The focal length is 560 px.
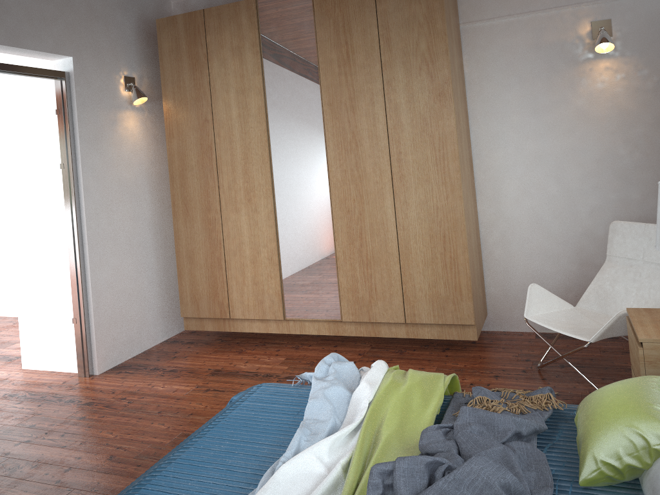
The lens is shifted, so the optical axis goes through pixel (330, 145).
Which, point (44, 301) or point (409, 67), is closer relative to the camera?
point (409, 67)

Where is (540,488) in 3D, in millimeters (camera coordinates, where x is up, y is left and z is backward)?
(-930, -570, -1523)

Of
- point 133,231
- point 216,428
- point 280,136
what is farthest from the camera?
point 133,231

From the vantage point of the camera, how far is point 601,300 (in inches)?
129

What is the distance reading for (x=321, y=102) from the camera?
3837 mm

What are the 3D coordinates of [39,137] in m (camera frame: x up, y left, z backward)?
(0.06, 2.07, -4.02)

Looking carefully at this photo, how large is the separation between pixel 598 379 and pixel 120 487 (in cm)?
245

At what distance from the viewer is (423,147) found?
11.7 ft

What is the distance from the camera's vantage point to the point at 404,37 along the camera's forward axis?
11.8ft

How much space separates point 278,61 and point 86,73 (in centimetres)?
136

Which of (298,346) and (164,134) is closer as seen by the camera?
(298,346)

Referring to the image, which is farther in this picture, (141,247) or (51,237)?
(141,247)

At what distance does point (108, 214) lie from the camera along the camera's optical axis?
4060 millimetres

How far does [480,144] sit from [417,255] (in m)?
0.98

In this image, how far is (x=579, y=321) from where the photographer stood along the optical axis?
317cm

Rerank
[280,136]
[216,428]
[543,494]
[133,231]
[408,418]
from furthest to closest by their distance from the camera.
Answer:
[133,231] → [280,136] → [216,428] → [408,418] → [543,494]

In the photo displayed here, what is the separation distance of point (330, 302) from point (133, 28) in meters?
2.63

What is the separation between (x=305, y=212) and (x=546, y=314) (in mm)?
1639

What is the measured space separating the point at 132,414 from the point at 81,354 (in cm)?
89

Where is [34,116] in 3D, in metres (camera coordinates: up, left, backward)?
(0.21, 2.12, -4.03)

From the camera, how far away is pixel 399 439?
1878 mm

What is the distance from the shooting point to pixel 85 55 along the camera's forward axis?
399 cm

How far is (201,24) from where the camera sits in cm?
418
